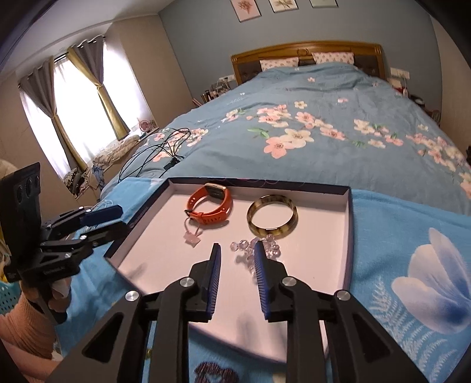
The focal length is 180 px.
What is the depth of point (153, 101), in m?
2.004
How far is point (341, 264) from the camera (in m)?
0.150
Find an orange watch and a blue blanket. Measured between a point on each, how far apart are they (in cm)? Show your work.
Orange watch: pixel (215, 190), depth: about 26.5 cm
Blue blanket: pixel (390, 232), depth: about 14.6 cm
Offset in the image plane: about 20.9 cm
Depth offset = 26.5 - 14.6 = 11.9 cm
Total distance = sqrt(offset in the image plane^2 + depth offset^2) = sqrt(20.9^2 + 11.9^2) = 24.1 cm
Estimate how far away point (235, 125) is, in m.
0.590
